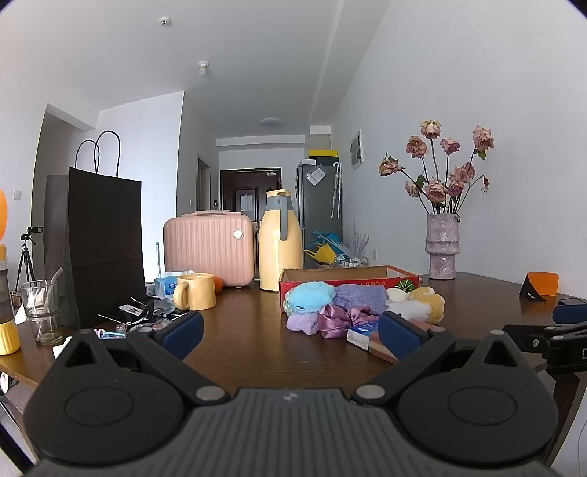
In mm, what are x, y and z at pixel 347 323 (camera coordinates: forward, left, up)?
(444, -94, -133)

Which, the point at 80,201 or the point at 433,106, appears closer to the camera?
the point at 80,201

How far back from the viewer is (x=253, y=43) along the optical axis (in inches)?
81.37

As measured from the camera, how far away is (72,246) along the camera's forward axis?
0.402 m

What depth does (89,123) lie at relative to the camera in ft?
8.665

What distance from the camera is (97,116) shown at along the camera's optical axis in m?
2.762

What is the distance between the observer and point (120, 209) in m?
0.558

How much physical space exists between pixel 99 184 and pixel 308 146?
4334 mm

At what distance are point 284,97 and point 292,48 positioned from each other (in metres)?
1.112

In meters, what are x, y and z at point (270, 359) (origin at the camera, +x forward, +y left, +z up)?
(0.372, 0.031, -0.164)

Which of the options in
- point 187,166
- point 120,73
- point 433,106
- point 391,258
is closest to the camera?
point 433,106

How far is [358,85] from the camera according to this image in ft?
7.872

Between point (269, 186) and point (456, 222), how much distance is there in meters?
4.571

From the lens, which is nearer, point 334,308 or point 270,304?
point 334,308

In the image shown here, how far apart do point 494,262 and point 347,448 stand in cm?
109.3

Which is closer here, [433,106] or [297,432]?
[297,432]

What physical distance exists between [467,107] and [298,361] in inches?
46.23

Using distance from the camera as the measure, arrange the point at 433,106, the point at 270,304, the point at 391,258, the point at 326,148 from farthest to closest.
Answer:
1. the point at 326,148
2. the point at 391,258
3. the point at 433,106
4. the point at 270,304

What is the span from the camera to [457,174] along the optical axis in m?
0.771

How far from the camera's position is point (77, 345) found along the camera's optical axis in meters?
0.066

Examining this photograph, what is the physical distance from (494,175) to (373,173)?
151.0 centimetres

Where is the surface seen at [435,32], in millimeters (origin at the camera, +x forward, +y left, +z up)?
(941, -734, 1088)

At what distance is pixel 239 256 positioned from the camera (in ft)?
2.816
